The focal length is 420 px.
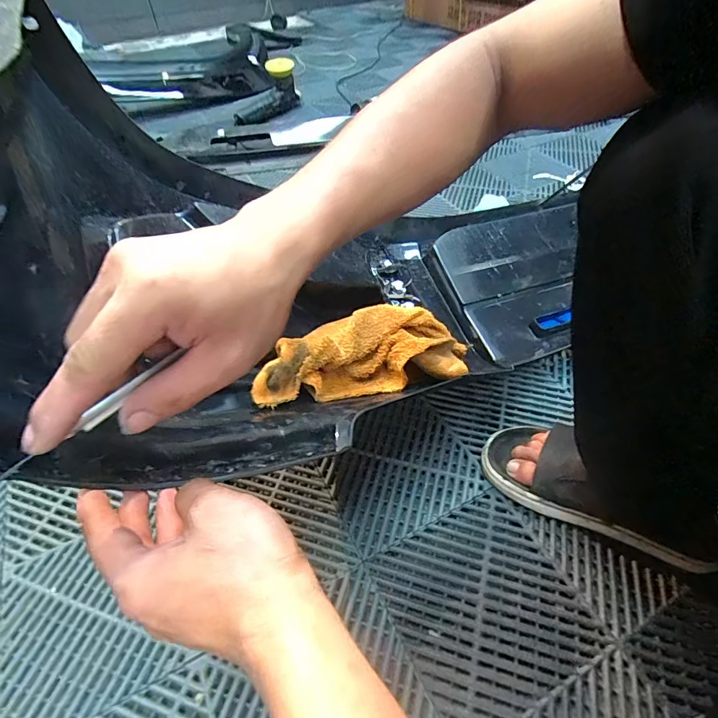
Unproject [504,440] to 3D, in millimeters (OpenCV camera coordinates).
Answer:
(200, 112, 572)

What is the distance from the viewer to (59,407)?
6.98 inches

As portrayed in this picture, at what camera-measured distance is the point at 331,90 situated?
1654mm

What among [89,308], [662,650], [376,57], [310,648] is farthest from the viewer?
[376,57]

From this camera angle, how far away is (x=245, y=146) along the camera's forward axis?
4.174 ft

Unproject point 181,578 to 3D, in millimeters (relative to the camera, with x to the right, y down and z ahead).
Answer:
(-80, 99, 188)

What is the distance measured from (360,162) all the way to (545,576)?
49.1 centimetres

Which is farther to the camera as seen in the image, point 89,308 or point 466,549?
point 466,549

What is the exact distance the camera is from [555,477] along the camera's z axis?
507 millimetres

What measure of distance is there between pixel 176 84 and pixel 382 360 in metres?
1.562

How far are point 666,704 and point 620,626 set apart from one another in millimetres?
67

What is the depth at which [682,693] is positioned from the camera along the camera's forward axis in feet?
1.342

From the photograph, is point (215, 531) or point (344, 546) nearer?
point (215, 531)

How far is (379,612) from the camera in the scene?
470 millimetres

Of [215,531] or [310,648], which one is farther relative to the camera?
[215,531]

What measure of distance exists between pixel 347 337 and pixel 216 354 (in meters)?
0.325

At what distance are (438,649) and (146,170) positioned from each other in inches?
26.02

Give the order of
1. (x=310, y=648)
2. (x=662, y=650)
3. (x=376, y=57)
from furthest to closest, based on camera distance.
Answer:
(x=376, y=57) → (x=662, y=650) → (x=310, y=648)

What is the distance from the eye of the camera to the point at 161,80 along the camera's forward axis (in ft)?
4.899

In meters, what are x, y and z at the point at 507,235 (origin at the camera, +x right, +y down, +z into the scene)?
(0.290, -0.242, 0.814)

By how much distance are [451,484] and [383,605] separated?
0.572ft

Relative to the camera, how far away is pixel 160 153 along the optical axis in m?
0.546

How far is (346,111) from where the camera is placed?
1625 mm
